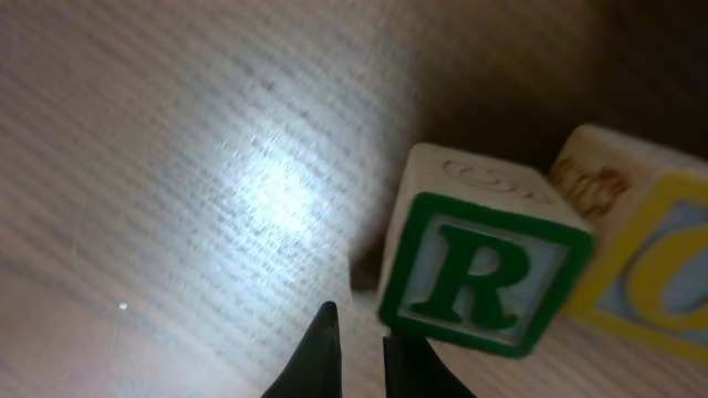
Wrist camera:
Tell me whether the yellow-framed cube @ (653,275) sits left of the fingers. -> No
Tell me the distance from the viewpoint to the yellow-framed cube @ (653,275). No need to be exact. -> 2 inches
